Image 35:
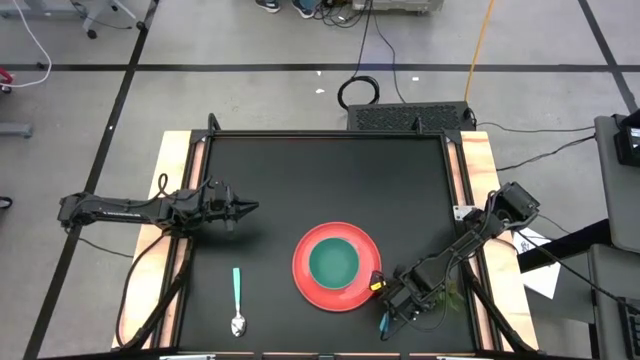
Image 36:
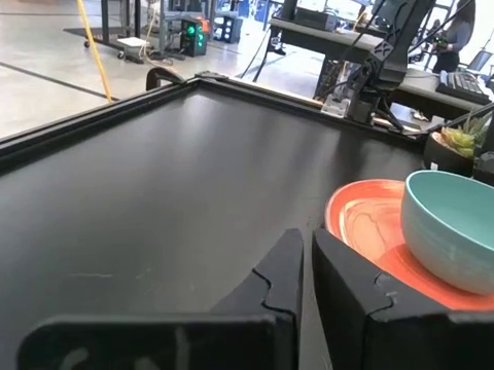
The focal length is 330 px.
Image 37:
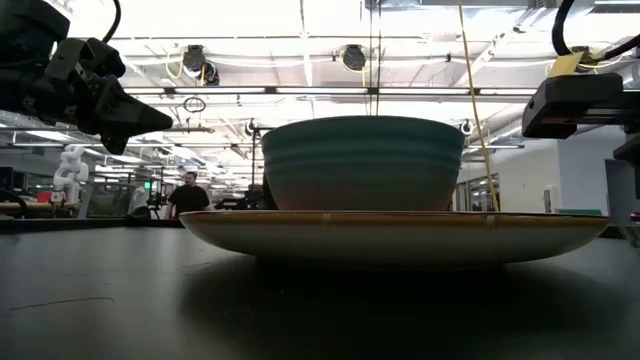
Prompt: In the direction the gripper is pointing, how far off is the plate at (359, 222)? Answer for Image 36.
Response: 0.240 m.

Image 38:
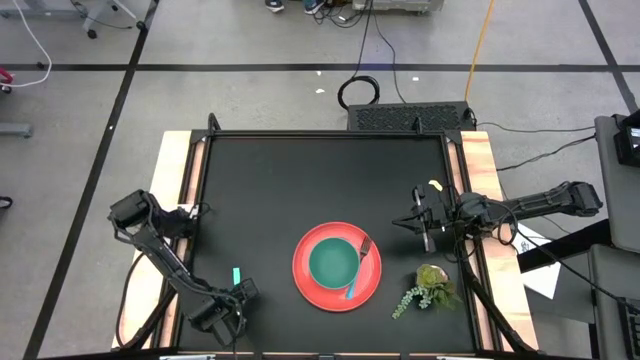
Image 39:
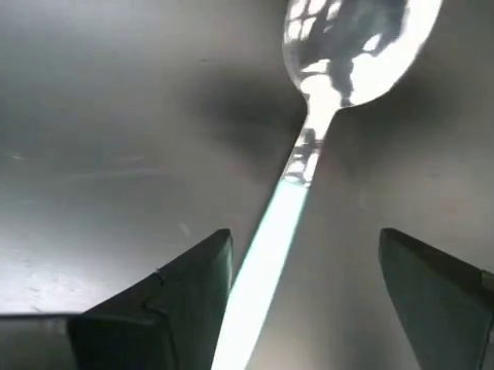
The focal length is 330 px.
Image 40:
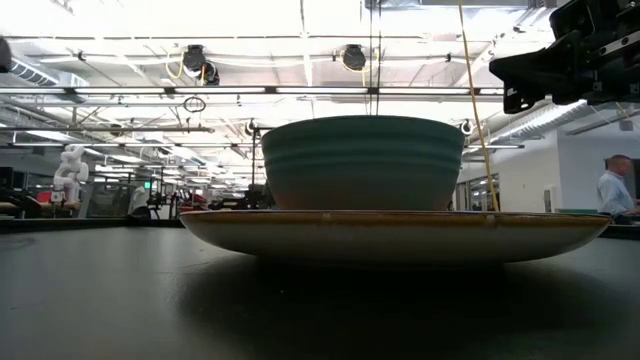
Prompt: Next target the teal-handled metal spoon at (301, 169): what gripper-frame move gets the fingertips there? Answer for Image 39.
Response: Left by 0.001 m, then up by 0.017 m, then forward by 0.033 m.

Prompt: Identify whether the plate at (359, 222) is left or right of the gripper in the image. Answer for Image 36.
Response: Right.

